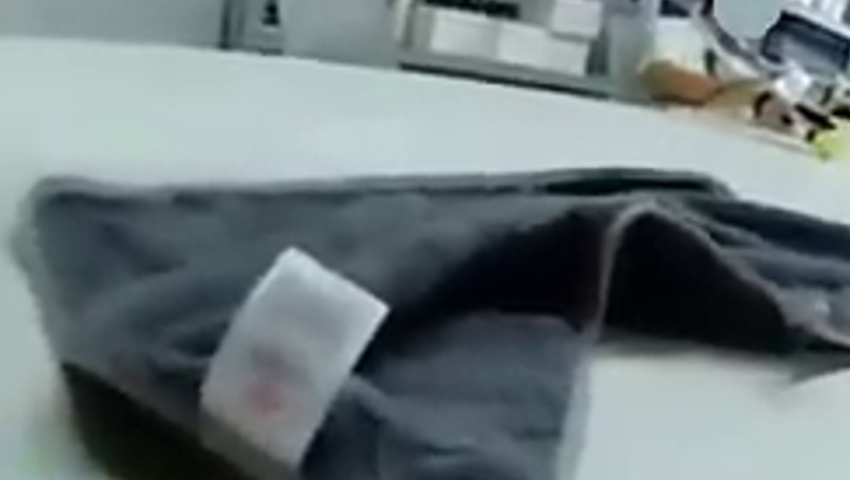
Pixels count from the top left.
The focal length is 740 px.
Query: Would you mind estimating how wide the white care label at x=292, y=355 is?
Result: Roughly 3.2 centimeters.
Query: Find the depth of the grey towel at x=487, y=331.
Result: Roughly 30.5 centimeters.
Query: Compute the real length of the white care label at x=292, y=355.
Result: Roughly 4.7 centimeters.
